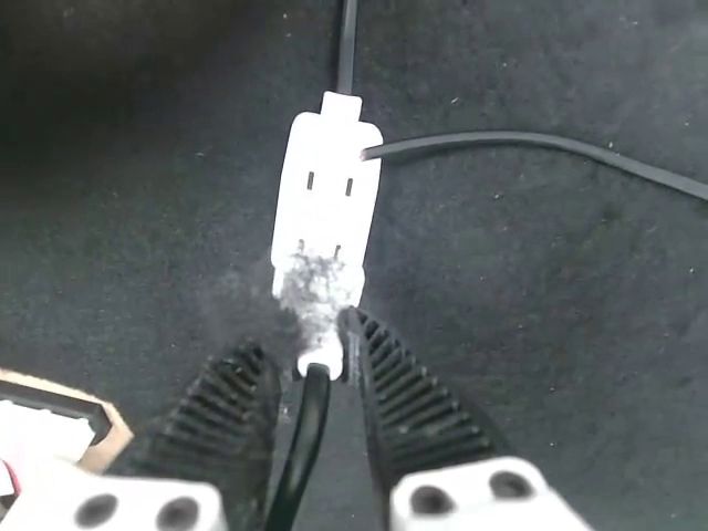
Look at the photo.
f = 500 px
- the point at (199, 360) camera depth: 0.201 metres
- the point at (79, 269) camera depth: 0.183 metres
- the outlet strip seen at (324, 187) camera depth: 0.147 metres
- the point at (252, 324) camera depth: 0.194 metres
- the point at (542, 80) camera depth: 0.157 metres
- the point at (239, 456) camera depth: 0.088 metres
